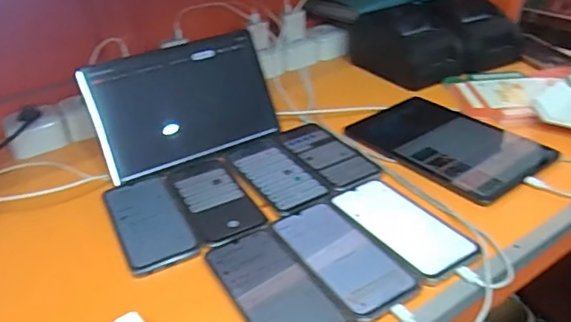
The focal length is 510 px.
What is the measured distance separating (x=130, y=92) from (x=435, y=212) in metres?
0.421

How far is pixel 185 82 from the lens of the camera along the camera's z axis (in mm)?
717

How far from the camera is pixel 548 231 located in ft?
1.786

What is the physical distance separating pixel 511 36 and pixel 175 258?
73.9 cm

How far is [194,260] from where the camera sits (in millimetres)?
543

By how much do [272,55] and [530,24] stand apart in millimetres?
887

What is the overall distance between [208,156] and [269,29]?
0.346 m

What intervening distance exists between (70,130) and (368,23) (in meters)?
0.555

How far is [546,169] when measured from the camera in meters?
0.649

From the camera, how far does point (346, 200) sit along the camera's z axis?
609 millimetres

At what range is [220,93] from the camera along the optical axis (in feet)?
2.428

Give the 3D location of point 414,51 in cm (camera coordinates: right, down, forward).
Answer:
(22.2, -18.9, 87.8)

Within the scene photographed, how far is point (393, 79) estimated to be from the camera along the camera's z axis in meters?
0.906

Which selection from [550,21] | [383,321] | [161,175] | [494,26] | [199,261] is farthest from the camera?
[550,21]

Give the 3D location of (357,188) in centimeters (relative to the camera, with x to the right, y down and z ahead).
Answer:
(8.9, 3.4, 63.0)

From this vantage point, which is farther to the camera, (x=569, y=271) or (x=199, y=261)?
(x=569, y=271)

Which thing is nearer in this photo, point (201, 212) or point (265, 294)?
point (265, 294)

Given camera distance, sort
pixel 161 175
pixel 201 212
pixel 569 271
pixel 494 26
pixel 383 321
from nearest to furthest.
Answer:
pixel 383 321
pixel 201 212
pixel 161 175
pixel 494 26
pixel 569 271

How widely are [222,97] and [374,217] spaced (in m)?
0.297

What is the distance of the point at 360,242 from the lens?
0.545m

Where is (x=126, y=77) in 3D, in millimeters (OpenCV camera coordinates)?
(-212, -111, 678)

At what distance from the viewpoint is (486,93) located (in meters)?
0.838

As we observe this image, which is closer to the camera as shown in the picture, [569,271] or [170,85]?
[170,85]
